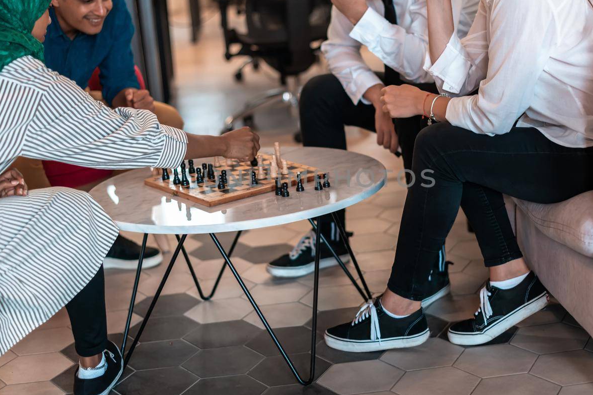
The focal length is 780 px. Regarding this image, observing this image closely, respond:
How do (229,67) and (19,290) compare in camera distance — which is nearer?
(19,290)

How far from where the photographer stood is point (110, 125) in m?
1.62

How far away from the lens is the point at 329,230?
2.39m

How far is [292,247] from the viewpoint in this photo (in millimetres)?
2663

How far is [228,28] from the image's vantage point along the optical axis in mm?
4016

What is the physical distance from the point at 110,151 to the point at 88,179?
90 cm

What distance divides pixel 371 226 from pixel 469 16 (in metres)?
0.88

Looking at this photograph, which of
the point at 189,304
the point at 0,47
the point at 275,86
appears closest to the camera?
the point at 0,47

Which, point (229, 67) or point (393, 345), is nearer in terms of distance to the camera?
point (393, 345)

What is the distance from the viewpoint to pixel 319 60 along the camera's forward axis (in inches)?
202

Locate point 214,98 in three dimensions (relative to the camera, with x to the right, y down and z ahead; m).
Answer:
(-0.49, -0.59, 4.70)

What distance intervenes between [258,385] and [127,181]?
0.63m

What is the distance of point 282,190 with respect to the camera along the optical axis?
181cm

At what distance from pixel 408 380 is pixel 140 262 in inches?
28.1

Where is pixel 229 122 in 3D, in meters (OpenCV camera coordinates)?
(-0.34, -0.38, 3.99)

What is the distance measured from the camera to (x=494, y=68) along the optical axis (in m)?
1.68

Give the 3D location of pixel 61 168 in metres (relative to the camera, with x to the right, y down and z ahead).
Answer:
(-0.73, -0.09, 2.44)

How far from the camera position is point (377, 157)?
353cm

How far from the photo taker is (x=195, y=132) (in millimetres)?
3977

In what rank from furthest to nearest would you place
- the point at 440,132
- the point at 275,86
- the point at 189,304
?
the point at 275,86 > the point at 189,304 > the point at 440,132

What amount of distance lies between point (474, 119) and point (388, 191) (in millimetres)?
1387

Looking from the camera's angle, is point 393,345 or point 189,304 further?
point 189,304

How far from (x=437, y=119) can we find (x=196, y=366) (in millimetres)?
856
